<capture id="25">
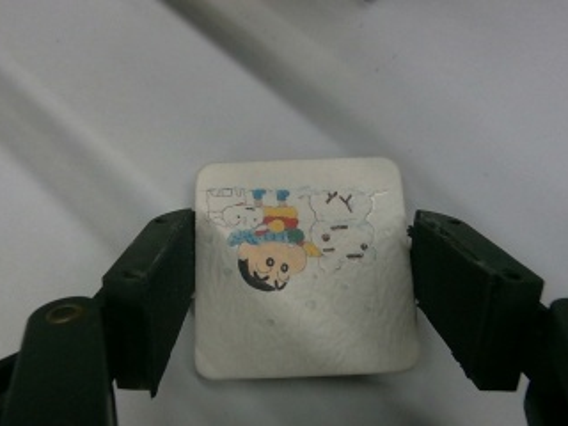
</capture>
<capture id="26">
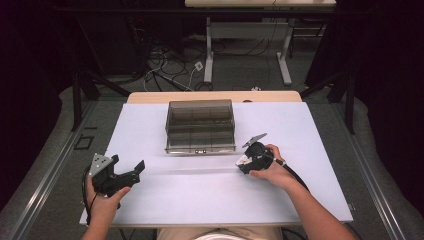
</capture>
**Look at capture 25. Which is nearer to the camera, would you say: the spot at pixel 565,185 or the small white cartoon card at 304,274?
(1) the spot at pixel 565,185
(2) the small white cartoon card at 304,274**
2

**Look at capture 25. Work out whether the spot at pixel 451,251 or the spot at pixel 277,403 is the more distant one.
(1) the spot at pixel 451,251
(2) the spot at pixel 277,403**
2

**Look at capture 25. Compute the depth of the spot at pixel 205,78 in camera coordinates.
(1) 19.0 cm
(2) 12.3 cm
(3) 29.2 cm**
2

